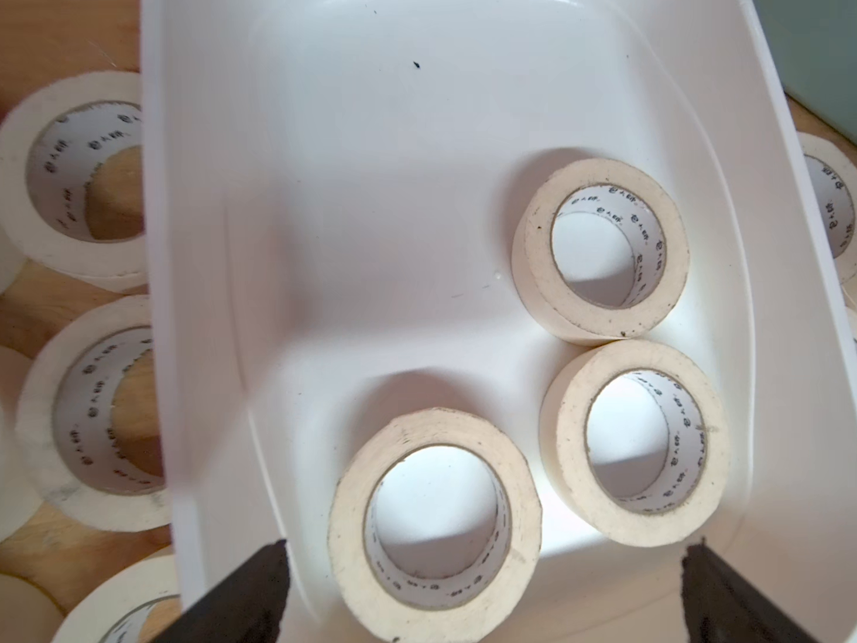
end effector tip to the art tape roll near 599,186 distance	235 mm
